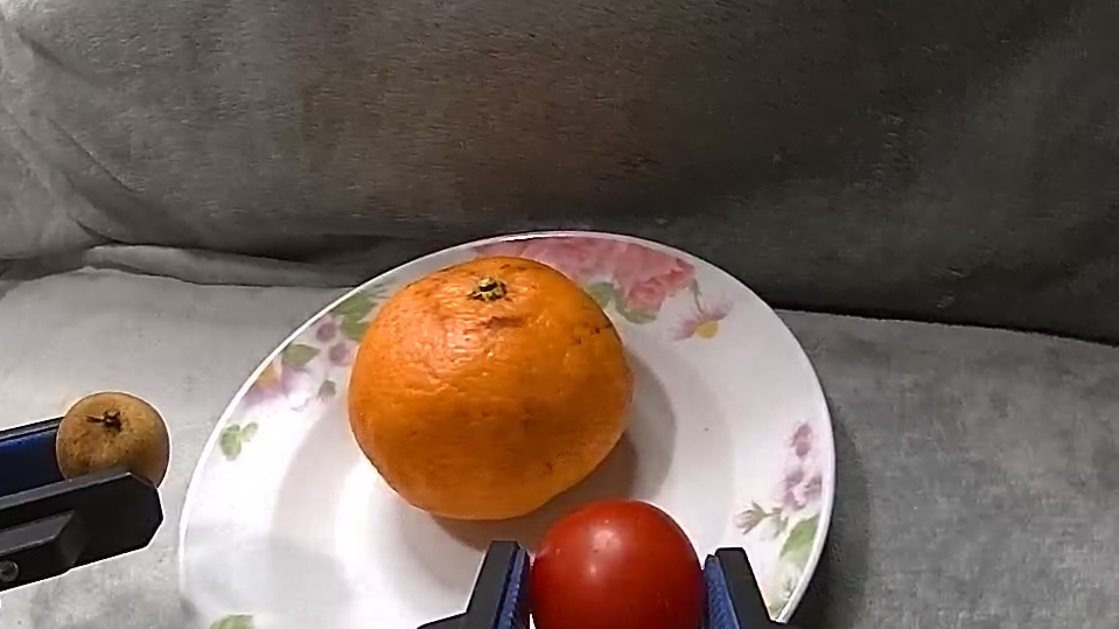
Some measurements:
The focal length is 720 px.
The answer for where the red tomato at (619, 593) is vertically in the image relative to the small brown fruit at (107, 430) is down.
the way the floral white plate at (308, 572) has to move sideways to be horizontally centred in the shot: right.
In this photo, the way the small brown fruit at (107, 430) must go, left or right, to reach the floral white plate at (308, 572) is right.
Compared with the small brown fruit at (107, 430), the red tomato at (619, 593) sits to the right in the photo.
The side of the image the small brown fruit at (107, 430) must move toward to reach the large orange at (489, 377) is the right.
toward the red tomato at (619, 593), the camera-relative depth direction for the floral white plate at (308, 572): closer
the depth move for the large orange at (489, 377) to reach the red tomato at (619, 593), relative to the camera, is closer
